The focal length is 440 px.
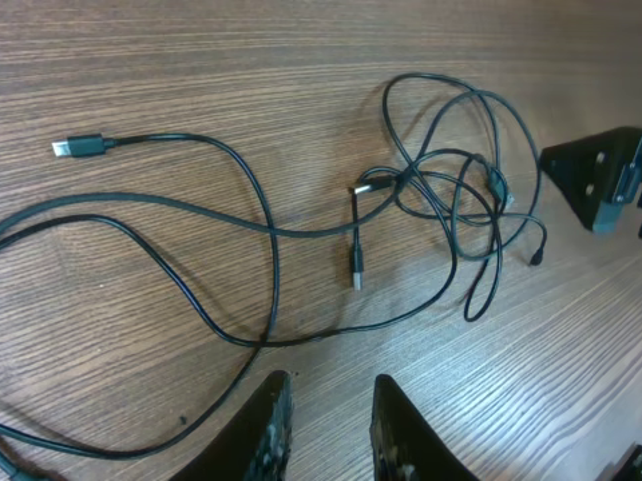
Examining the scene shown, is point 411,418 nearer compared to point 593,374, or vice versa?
point 411,418

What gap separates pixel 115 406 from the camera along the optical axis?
0.229 meters

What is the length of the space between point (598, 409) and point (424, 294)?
1.032ft

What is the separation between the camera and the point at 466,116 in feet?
1.272

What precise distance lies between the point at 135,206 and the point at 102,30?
0.315 feet

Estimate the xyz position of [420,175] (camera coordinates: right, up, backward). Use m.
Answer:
(0.081, 0.053, -0.350)

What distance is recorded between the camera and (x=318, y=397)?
292 mm

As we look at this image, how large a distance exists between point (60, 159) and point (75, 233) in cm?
3.8

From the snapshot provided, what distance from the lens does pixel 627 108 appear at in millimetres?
565

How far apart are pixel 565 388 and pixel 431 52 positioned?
36.9 centimetres

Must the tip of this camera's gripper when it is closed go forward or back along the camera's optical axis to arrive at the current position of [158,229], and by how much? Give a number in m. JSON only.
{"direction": "forward", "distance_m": 0.150}

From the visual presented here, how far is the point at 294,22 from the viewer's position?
299 mm

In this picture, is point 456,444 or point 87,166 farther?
point 456,444

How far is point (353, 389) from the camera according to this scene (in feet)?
1.010

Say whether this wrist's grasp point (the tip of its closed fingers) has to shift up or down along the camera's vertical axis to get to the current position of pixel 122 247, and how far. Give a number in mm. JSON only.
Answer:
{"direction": "up", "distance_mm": 30}

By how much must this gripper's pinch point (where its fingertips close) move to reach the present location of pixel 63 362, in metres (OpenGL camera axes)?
(-0.130, -0.027, -0.123)

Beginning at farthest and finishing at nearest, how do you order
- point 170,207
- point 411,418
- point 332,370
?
point 332,370 → point 170,207 → point 411,418

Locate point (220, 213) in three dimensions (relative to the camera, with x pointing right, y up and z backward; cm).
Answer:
(-6.0, 1.6, -26.2)

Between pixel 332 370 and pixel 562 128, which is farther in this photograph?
pixel 562 128

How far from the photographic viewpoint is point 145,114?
244 mm

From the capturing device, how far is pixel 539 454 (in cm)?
42.1

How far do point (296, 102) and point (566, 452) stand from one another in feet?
1.476

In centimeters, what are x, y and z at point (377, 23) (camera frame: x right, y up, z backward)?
(4.5, 17.0, -33.7)

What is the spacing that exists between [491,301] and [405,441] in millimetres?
360

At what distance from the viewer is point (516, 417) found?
0.404m

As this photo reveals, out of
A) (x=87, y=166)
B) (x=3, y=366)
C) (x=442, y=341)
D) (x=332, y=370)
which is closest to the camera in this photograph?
(x=3, y=366)

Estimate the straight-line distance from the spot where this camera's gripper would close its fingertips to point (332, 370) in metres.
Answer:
0.212
